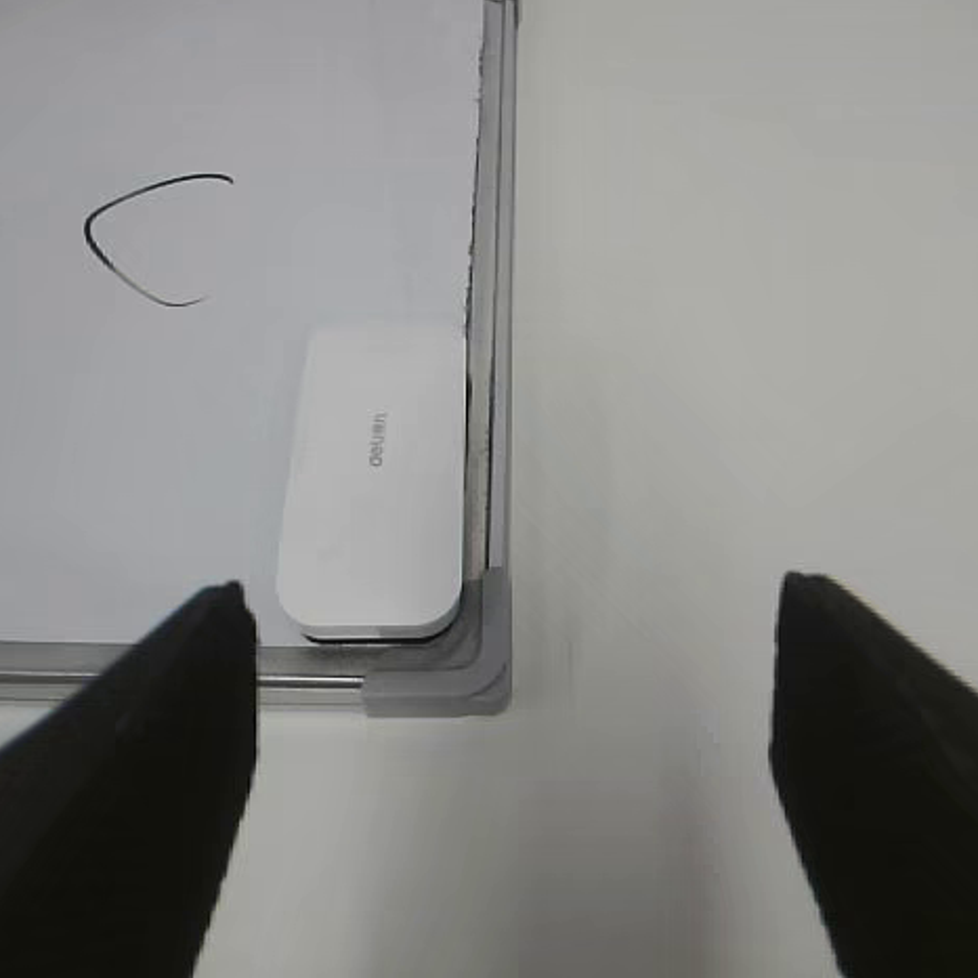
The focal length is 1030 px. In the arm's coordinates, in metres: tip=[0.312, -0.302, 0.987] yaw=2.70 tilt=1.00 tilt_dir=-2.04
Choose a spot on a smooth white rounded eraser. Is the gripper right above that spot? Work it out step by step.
Smooth white rounded eraser: pixel (374, 483)
Spot straight below the gripper: (471, 931)
Offset right in the image ≈ -0.039 m
Offset up in the image ≈ 0.155 m
Image right, in the arm's axes = (cos(yaw), sin(yaw)) = (cos(2.70), sin(2.70)) = (-0.904, 0.427)
Image up, in the arm's axes = (-sin(yaw), cos(yaw)) = (-0.427, -0.904)
Move = offset right × image right + offset up × image up = -0.039 × (-0.904, 0.427) + 0.155 × (-0.427, -0.904) = (-0.031, -0.157) m
Goal = tip + move = (0.312, -0.302) + (-0.031, -0.157) = (0.281, -0.459) m
Length of the move = √((-0.031)² + (-0.157)²) = 0.160 m
Lined up (within 0.02 m)? 0.160 ≥ 0.02, so no
